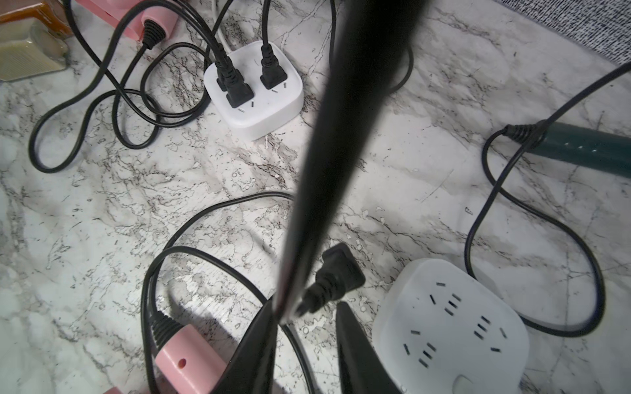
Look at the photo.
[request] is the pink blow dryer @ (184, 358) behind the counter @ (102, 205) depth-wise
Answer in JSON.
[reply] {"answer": false}
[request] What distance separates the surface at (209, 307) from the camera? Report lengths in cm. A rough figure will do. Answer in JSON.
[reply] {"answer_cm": 21}
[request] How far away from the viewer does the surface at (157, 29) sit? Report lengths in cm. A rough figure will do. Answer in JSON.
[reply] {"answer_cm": 29}
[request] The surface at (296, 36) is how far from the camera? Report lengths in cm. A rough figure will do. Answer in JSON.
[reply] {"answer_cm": 31}
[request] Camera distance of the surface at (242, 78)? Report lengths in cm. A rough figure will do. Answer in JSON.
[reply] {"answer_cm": 25}
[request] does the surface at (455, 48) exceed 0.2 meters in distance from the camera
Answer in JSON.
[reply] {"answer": true}
